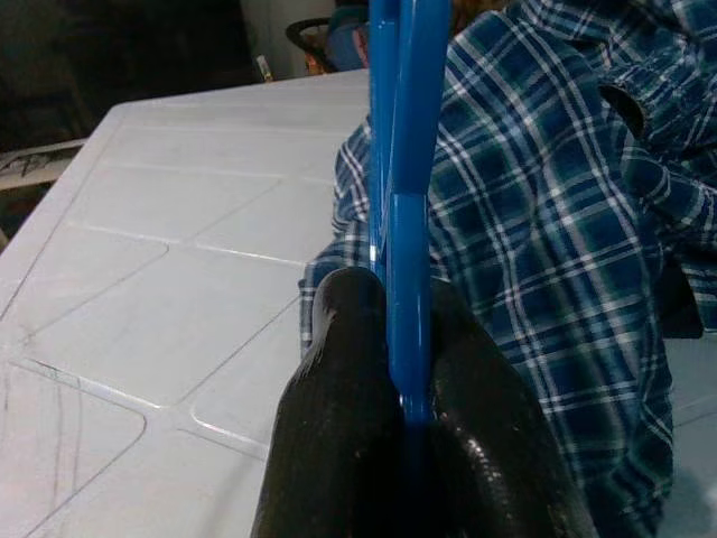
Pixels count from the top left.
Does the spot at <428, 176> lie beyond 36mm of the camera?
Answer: Yes
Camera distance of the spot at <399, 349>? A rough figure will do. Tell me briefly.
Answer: 65mm or so.
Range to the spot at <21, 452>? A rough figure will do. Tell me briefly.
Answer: Roughly 168mm.
